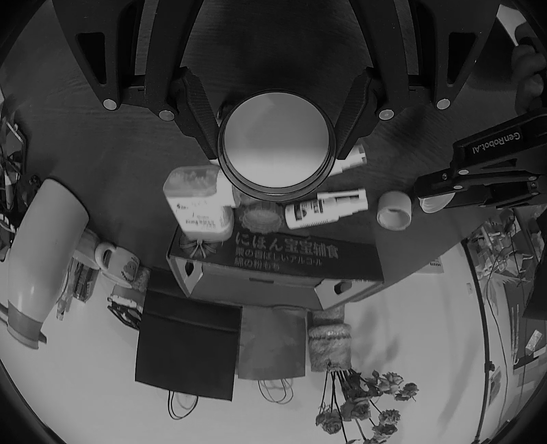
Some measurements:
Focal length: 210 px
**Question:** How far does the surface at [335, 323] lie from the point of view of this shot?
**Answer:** 52.2 cm

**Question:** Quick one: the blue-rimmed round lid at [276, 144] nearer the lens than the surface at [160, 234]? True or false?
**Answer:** true

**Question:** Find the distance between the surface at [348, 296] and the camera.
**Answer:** 37.9 cm

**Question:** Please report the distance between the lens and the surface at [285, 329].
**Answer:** 53.6 cm

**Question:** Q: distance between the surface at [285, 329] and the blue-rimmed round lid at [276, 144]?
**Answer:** 56.7 cm

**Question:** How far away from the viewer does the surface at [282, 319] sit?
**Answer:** 54.9 cm

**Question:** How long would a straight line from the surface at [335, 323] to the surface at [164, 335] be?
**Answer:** 46.1 cm

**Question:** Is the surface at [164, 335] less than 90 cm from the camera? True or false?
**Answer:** true

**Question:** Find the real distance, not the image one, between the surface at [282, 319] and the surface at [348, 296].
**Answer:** 25.4 cm

